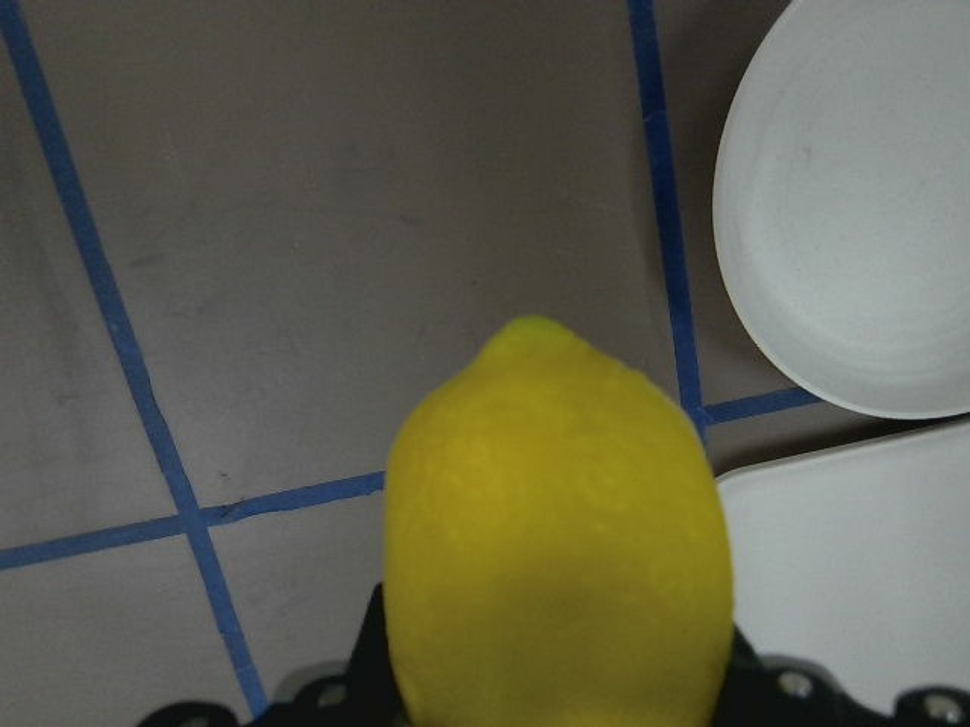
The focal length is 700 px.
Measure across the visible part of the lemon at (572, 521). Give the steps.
Actual size ≈ 6.2 cm
Edge pixels: (387, 521), (723, 521)
Size in the image = 723 − 387 = 336 px
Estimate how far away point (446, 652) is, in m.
0.11
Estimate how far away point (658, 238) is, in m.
0.30
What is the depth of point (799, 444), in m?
0.34
